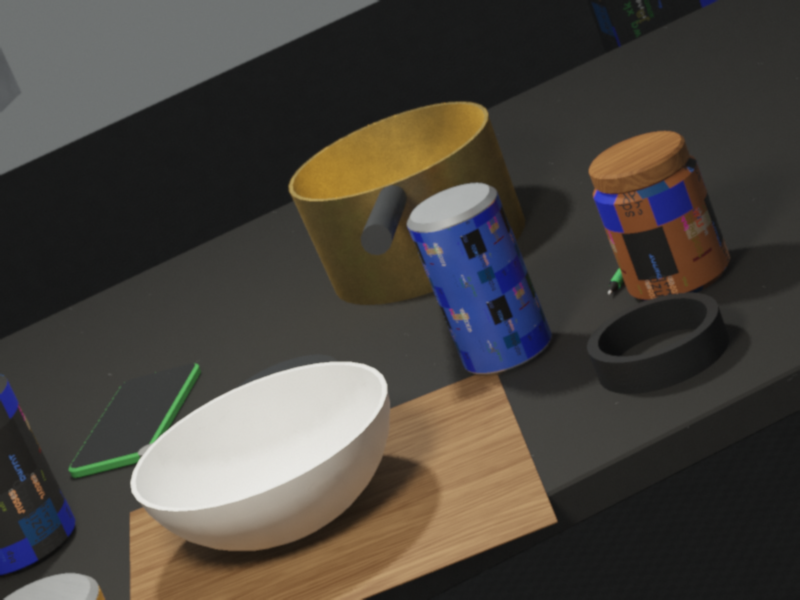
[INFO] the pot @ <383, 165> → the bowl @ <266, 454> length: 0.41 m
[INFO] physical length of the jar @ <658, 216>: 0.12 m
[INFO] breadth of the can @ <480, 279>: 0.06 m
[INFO] true width of the jar @ <658, 216>: 0.07 m
[INFO] Euclidean the can @ <480, 279>–the jar @ <658, 216>: 0.13 m
